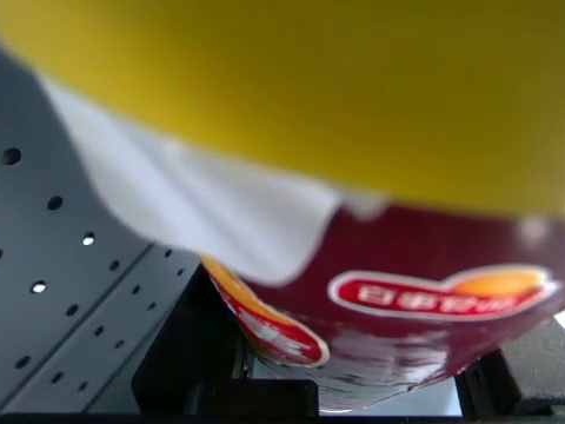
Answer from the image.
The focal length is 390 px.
From the camera, how far is the spot at pixel x=132, y=233 (centimetres)? Number only. Answer: 18.7
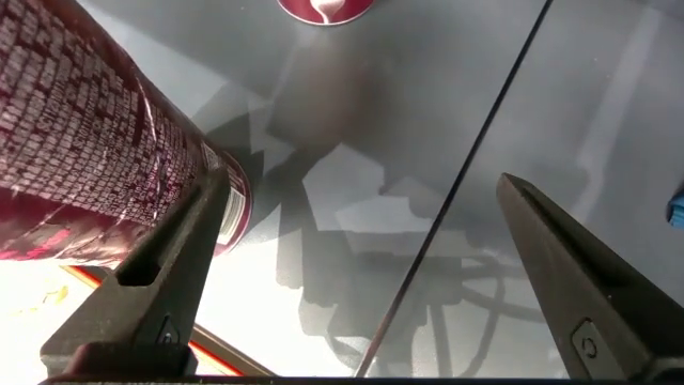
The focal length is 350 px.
From the camera, how far is the spot at pixel x=465, y=43 (centimetres)? Number only. Answer: 22.3
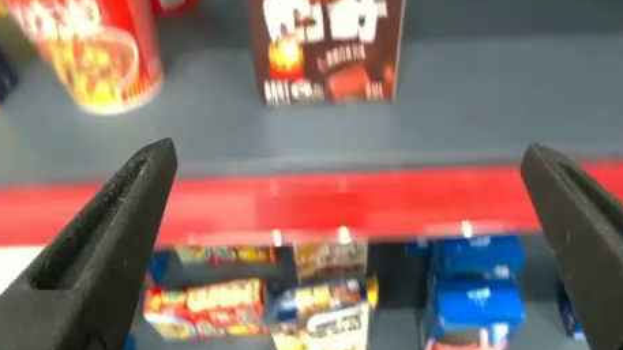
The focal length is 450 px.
From the camera, how far is the spot at pixel x=580, y=150 (centimetres)? Number only. Answer: 26.9
